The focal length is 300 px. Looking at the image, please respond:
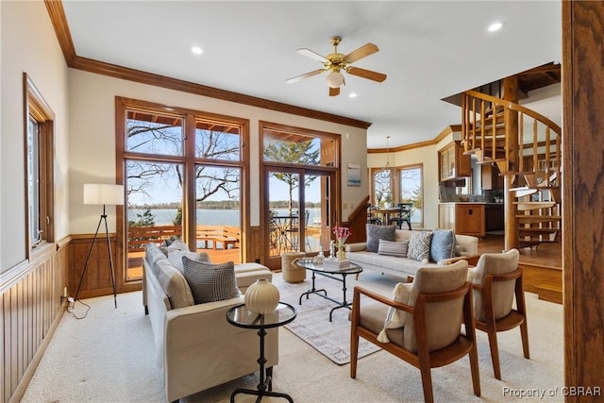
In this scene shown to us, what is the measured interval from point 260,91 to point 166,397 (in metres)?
4.34

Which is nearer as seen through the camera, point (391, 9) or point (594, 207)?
point (594, 207)

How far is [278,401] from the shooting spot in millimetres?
1919

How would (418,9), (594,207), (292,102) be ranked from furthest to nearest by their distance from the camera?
(292,102)
(418,9)
(594,207)

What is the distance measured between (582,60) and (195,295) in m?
2.11

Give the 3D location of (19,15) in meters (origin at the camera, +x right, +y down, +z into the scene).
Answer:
(-1.93, -1.27, 2.07)

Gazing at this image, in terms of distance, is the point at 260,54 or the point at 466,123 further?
the point at 466,123

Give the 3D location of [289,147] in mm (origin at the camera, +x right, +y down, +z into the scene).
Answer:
(-248, -1048, 5902)

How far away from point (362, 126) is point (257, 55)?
144 inches

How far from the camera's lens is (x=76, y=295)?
12.3 ft

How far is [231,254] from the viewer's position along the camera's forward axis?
5.27 metres

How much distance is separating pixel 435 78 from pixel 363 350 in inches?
154

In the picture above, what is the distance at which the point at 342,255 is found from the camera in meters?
3.80

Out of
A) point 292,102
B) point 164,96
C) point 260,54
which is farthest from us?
point 292,102

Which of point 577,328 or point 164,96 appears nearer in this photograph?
point 577,328

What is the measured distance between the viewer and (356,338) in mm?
2146

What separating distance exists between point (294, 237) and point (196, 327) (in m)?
4.17

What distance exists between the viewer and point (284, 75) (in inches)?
173

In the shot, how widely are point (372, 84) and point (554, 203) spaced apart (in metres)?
3.57

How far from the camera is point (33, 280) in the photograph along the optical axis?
234 centimetres

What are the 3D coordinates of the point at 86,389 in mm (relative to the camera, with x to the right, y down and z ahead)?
(-1475, 1284, 2072)

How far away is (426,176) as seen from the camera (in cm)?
909

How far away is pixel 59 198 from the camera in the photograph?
3408 mm
